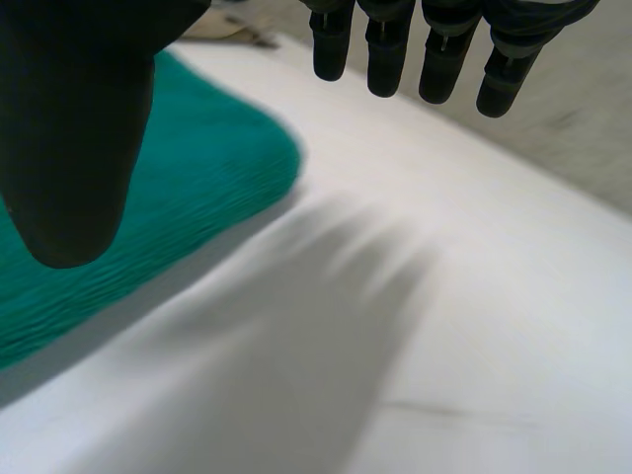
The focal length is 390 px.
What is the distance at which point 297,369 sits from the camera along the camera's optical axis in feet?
0.532

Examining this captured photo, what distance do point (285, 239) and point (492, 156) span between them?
0.414 metres

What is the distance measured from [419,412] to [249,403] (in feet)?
0.240

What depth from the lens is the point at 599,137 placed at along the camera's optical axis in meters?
0.509

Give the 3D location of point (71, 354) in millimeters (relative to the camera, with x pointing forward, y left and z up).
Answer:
(138, 86, -43)

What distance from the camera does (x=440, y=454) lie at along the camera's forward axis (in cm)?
15.3

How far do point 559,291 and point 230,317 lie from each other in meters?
0.247

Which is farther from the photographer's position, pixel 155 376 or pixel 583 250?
pixel 583 250

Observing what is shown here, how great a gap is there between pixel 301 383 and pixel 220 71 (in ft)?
1.200

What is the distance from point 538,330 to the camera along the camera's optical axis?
239 millimetres

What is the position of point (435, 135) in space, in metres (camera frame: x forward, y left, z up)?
(0.513, -0.163, 0.130)

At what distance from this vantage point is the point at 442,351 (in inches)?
7.78

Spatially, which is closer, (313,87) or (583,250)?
(583,250)

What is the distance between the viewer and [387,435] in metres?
0.152

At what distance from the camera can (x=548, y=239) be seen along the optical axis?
14.13 inches

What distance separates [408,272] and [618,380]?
0.445 ft

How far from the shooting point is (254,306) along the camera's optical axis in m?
0.181

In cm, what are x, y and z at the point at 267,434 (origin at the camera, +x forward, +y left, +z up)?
(13.8, 1.6, -7.1)

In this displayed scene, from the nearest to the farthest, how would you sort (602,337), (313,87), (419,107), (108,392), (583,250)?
(108,392)
(602,337)
(583,250)
(313,87)
(419,107)

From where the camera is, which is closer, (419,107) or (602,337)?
(602,337)

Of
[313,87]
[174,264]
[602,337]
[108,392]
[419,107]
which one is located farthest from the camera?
[419,107]

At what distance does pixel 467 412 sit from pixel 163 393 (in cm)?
12.9

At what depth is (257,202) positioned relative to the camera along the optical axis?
0.241 meters
